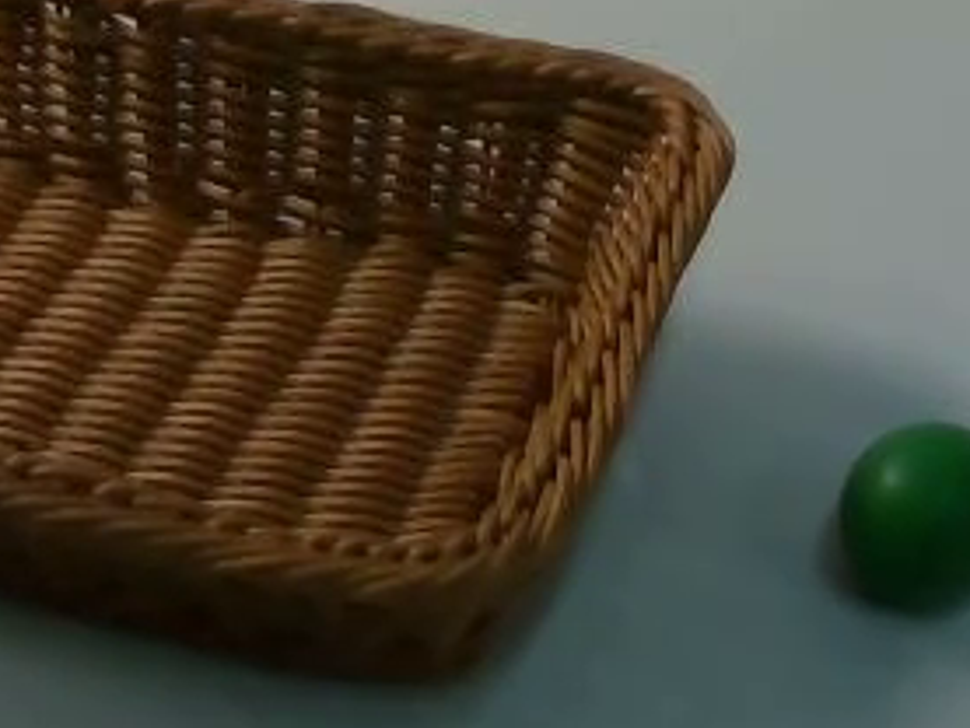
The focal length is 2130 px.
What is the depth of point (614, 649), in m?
0.51
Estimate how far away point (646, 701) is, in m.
0.50
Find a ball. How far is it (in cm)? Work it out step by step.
Location: (926, 516)
Edges: (903, 617), (952, 423)
Apparent size = sqrt((952 - 903)^2 + (617 - 423)^2) = 200 px
Physical size: about 4.7 cm
Depth = focal length * physical size / apparent size = 2130 * 4.7 / 200 = 50.1 cm
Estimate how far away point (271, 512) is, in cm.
53.2
